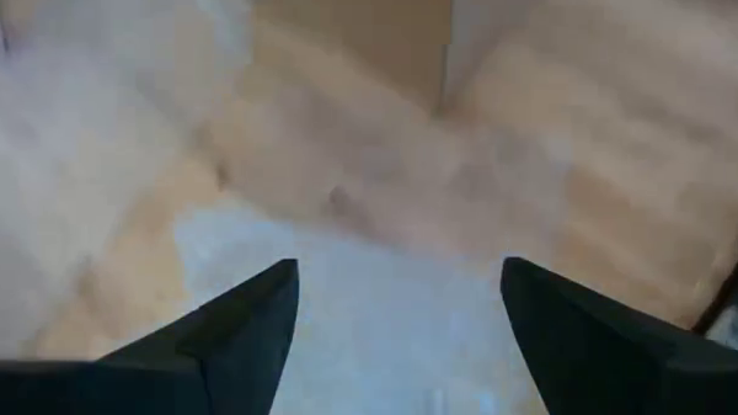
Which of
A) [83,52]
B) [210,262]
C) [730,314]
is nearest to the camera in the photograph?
[730,314]

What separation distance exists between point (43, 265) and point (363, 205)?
0.332 metres

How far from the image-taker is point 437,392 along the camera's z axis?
1.052ft

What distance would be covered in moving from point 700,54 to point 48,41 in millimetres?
720

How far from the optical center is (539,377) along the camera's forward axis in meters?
0.086

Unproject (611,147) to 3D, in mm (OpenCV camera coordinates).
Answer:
(219, -54, 356)

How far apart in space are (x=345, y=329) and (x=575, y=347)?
28.7 centimetres

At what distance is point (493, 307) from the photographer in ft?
1.091

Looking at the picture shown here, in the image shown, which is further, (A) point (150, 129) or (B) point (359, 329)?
(A) point (150, 129)

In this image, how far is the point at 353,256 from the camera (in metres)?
0.362

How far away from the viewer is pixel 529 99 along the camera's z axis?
381 mm

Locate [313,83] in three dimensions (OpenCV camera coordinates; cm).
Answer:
(-5.9, -13.1, 42.0)

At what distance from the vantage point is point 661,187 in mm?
340

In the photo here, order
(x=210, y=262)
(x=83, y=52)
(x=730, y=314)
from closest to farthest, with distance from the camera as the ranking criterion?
(x=730, y=314), (x=210, y=262), (x=83, y=52)

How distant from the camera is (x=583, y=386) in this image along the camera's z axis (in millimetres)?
73

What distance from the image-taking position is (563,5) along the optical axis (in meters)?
0.405

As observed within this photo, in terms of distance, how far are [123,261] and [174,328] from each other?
39.0 cm

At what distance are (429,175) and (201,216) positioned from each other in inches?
8.95

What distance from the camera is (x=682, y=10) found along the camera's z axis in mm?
385

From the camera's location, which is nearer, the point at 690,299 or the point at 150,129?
the point at 690,299

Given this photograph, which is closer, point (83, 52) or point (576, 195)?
point (576, 195)

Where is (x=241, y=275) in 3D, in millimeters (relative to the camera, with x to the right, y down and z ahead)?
(-119, 63, 372)

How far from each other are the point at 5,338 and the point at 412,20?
0.475 meters
